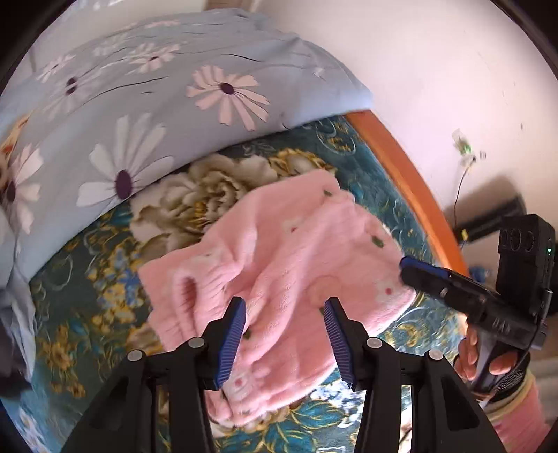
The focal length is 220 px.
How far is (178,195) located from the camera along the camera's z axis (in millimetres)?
256

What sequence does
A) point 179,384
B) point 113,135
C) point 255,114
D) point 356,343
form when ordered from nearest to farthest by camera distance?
point 179,384 < point 356,343 < point 113,135 < point 255,114

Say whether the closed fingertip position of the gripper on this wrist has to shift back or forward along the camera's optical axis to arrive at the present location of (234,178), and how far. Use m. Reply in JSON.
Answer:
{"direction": "forward", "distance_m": 0.153}

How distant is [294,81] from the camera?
11.00 inches

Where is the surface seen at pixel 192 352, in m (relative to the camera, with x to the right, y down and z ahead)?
(-0.034, 0.044, 0.070)

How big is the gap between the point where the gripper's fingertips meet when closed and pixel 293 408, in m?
0.202

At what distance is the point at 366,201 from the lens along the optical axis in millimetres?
329

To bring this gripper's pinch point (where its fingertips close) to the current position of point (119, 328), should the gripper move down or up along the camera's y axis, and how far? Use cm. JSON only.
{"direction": "down", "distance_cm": 7.5}

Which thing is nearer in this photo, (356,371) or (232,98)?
(356,371)

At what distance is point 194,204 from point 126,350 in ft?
0.695

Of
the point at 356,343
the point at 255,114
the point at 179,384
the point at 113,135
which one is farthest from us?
the point at 255,114

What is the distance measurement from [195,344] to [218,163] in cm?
26.3

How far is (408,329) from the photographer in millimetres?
260

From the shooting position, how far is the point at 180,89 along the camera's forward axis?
23.1cm

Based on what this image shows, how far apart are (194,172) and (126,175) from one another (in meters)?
0.098

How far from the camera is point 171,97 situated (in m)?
0.226

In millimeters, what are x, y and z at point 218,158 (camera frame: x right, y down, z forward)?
(-88, -117, 286)

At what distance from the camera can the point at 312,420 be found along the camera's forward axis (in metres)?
0.212

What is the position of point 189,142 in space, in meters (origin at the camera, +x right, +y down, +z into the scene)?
(-0.119, -0.128, 0.245)

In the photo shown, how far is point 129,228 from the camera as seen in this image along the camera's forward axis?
22.8cm

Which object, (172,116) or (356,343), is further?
(172,116)

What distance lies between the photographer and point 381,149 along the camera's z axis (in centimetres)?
36.7

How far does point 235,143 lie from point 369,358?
0.307 meters

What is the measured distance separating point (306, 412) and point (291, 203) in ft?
0.879

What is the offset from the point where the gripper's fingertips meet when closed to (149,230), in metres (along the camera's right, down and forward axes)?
(-0.163, -0.046, 0.103)

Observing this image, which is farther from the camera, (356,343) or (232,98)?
(232,98)

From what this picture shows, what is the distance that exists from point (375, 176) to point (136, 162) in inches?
14.97
